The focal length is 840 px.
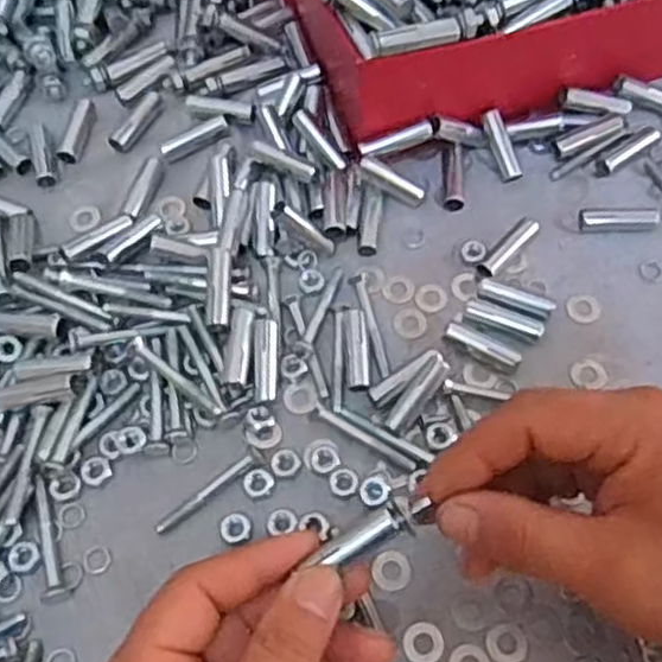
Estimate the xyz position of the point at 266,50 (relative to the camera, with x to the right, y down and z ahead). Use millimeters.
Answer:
(-38, -167, 497)

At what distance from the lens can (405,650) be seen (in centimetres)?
34.7

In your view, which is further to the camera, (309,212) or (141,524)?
(309,212)

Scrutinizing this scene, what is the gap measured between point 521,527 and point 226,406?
0.163 metres

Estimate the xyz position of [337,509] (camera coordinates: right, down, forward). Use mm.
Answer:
(3, 79, 372)

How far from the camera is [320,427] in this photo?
390mm

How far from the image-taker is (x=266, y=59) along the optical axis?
498 mm

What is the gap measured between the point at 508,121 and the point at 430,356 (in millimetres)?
157

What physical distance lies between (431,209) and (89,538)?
235mm

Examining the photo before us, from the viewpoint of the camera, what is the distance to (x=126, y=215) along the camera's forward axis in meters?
0.443

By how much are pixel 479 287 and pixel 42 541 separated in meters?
0.234

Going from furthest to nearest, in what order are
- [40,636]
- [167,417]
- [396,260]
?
[396,260] > [167,417] > [40,636]

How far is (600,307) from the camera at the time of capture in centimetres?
41.5

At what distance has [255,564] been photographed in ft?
0.986

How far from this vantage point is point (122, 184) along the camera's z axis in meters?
0.462

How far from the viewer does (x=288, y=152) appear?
45.5cm

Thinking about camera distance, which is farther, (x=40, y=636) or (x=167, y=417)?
(x=167, y=417)

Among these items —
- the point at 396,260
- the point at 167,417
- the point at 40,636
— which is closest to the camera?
the point at 40,636

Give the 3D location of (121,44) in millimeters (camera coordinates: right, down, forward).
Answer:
(-124, -171, 500)

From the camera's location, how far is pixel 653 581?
0.260 metres

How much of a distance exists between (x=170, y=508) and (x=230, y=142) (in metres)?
0.206

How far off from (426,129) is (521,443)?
0.211 metres

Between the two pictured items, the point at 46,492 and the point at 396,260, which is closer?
the point at 46,492
